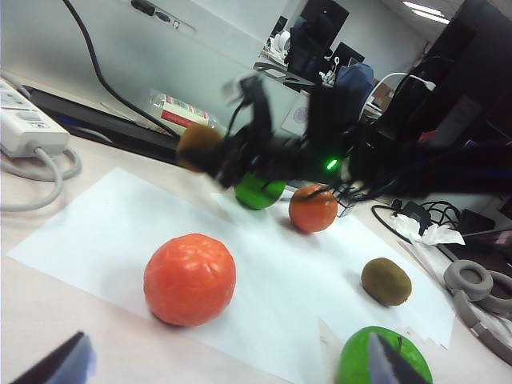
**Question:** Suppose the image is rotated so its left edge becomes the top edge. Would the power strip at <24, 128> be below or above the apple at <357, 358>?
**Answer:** above

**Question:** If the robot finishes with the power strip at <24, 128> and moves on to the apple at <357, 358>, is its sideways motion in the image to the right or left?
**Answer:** right

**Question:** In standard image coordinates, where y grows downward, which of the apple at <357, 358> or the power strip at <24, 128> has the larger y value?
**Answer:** the apple

